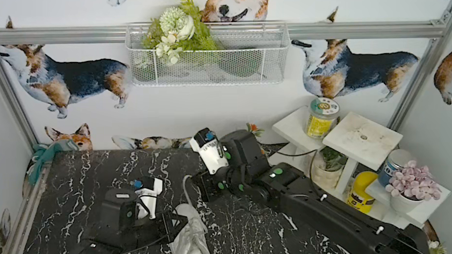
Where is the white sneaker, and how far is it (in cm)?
(192, 247), 89.9 cm
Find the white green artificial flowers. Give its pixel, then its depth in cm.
(180, 28), 79.0 cm
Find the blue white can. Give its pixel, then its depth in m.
(396, 159), 0.872 m
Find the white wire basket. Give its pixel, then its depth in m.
(263, 55), 0.870 m
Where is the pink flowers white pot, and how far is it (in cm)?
(414, 183), 80.4 cm
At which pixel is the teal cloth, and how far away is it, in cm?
(43, 153), 120.7 cm
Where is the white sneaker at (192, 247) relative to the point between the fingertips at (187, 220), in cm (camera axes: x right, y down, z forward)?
1.1, 7.5, 7.4
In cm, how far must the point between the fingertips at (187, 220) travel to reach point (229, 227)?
25.0
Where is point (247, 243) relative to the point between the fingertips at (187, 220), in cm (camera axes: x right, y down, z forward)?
16.0, 8.4, 18.9
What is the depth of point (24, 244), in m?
1.018
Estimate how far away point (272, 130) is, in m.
1.081
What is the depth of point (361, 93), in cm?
111.9
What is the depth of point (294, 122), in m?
1.096
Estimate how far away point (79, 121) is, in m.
1.166
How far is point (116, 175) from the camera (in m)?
1.171
